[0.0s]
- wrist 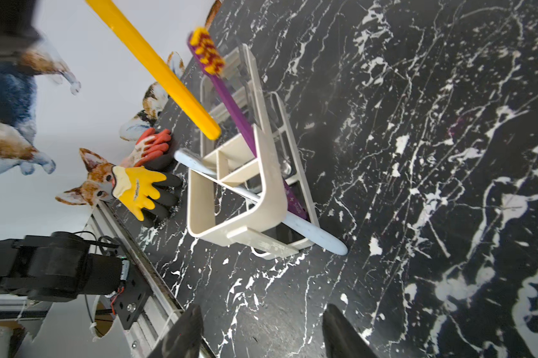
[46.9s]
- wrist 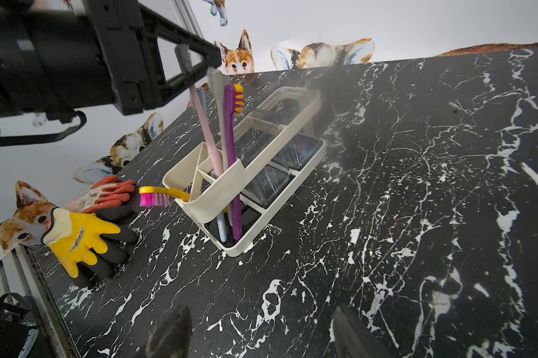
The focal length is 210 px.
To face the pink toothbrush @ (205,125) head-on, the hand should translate 6 centimetres to the left and 5 centimetres up.
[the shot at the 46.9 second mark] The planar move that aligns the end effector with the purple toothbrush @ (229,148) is 3 centimetres to the left and 3 centimetres up.
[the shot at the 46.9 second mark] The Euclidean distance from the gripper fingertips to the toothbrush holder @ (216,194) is 15 centimetres.
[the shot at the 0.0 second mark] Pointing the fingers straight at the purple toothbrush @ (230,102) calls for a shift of 3 centimetres to the left and 7 centimetres up.
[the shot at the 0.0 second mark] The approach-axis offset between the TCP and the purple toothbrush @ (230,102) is 11 centimetres.
